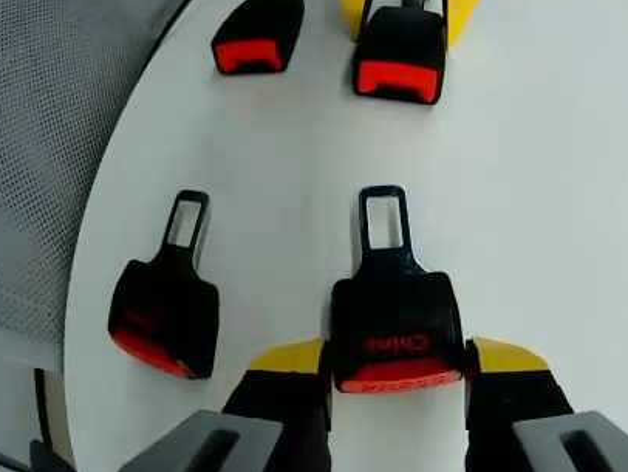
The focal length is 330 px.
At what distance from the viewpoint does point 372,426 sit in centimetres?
12.6

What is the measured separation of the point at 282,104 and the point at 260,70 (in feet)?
0.107

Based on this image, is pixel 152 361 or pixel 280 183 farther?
pixel 280 183

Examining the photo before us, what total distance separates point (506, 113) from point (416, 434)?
188 millimetres

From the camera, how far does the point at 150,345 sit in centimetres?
12.6

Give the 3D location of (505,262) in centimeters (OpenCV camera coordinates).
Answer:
(9.2, 1.5, 14.0)

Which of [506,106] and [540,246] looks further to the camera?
[506,106]

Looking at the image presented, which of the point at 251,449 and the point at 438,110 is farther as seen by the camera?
the point at 438,110

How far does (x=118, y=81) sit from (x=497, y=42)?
319 mm

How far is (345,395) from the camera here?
13.3 centimetres

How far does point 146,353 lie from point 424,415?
12.5 centimetres

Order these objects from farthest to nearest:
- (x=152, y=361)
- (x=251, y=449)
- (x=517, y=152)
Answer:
(x=517, y=152), (x=152, y=361), (x=251, y=449)

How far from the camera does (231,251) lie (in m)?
0.162

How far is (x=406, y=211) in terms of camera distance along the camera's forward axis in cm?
14.8

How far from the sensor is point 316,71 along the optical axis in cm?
19.6

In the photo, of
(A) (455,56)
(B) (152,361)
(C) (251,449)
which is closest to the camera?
(C) (251,449)

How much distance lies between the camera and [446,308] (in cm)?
12.1

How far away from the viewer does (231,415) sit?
7.0 cm

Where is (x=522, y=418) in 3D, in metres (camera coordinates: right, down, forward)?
(0.045, 0.045, 0.057)

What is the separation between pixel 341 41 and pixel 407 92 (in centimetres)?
7.8

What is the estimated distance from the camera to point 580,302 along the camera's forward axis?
126 mm

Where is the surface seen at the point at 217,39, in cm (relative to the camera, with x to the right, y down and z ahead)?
(-6.9, -12.3, 17.9)

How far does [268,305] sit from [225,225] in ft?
0.156
